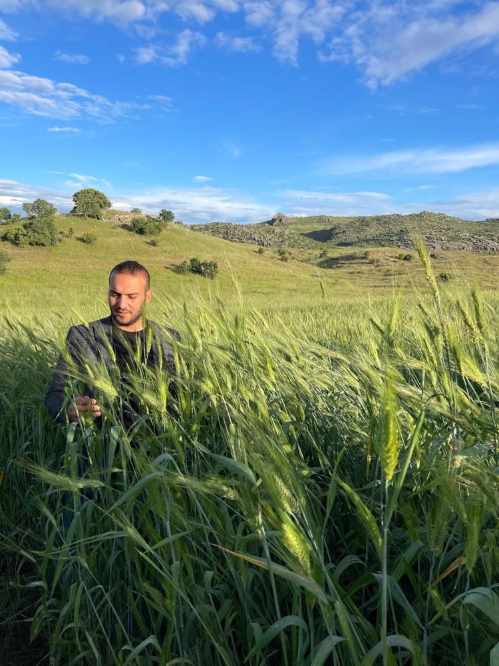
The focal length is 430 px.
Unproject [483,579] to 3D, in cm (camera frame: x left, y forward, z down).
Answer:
(-57, 105, 60)

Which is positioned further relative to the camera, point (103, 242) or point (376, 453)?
point (103, 242)

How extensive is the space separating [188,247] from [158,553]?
4577 centimetres

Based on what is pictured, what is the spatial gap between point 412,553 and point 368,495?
48cm

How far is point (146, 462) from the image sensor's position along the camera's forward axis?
114 cm

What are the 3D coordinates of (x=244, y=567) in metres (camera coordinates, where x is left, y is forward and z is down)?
(0.01, 1.01, 0.55)

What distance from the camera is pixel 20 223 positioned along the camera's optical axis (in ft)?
144

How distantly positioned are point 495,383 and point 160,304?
2.05 meters

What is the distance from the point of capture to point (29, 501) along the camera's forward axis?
2039 millimetres

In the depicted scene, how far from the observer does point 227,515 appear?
1.24 meters

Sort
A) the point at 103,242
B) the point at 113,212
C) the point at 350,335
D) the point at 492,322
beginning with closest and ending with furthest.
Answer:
the point at 492,322 → the point at 350,335 → the point at 103,242 → the point at 113,212

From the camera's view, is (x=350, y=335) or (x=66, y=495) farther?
(x=350, y=335)

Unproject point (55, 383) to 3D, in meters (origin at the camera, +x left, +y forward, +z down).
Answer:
(1.06, 2.35, 0.27)

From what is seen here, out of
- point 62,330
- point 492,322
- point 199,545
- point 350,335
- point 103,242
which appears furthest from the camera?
point 103,242

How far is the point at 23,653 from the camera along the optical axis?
4.93 ft

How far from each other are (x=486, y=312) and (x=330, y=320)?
12.7ft

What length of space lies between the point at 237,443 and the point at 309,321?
4.82 metres

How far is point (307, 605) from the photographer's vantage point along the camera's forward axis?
2.76 feet

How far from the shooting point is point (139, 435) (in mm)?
1783

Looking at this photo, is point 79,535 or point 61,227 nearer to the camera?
point 79,535

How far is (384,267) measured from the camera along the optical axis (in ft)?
131

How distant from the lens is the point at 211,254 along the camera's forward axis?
43438mm

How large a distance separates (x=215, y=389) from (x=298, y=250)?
70.6m
